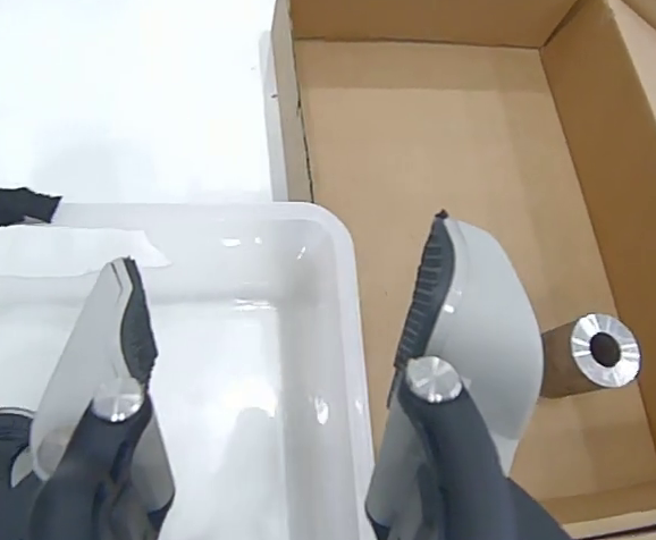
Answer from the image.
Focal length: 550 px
How far is the point at 522,408 from where the picture was taken (inches)? Leave out the unit. 3.8
How far away from the viewer does the point at 39,306 sit (inches)? Leave out the unit. 10.9
Report the depth value at the point at 67,211. I need it in inches. Leave out the unit. 7.9
What distance is the point at 193,344 from the camera at (inches)? Leave out the unit. 11.4
What is the depth separation between the point at 60,190 and the point at 384,31, the farther of the two (inches)? Leave out the unit. 2.7
